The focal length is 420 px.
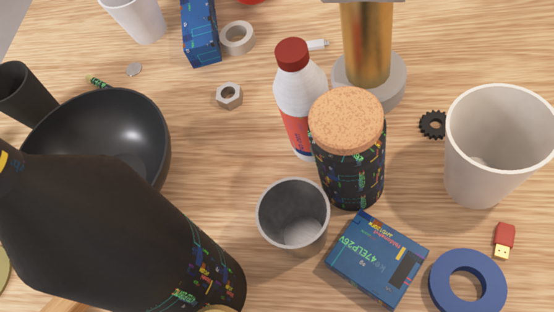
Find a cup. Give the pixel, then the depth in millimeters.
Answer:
[294, 216], 467 millimeters

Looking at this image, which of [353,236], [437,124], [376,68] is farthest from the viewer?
[437,124]

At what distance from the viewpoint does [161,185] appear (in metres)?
0.470

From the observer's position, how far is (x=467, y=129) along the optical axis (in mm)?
420

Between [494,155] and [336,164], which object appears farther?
[494,155]

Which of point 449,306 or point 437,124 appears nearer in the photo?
point 449,306

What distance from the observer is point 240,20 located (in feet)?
2.101

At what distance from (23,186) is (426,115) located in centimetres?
42.0

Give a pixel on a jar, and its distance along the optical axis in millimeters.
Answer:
[349, 146], 341 millimeters

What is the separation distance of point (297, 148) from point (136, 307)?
0.256 m

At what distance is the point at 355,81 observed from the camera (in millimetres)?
489

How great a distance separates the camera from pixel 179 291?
12.14 inches

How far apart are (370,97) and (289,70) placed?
2.96 inches

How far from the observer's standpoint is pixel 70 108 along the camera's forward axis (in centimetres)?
54.0

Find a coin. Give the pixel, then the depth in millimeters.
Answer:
[133,69], 635 millimeters

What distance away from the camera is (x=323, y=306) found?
424mm

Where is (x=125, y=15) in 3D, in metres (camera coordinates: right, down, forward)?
(-0.213, -0.197, 0.593)

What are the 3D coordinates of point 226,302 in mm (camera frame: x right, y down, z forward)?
(-47, 137, 394)

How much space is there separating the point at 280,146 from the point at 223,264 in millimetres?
186

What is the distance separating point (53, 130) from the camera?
54.1 centimetres
